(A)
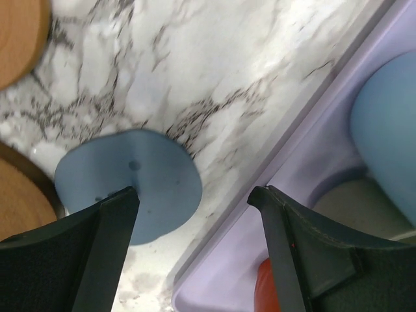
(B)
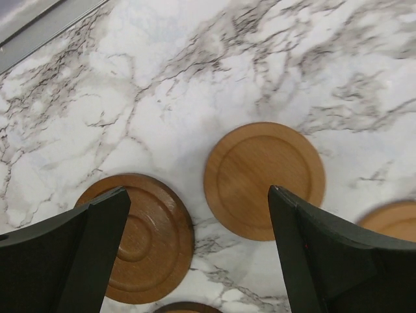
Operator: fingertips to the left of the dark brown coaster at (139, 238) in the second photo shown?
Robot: no
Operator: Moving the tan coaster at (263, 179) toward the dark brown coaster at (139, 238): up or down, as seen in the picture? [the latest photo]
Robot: down
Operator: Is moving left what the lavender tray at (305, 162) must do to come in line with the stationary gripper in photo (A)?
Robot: yes
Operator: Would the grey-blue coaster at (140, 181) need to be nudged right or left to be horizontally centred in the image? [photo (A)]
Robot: right
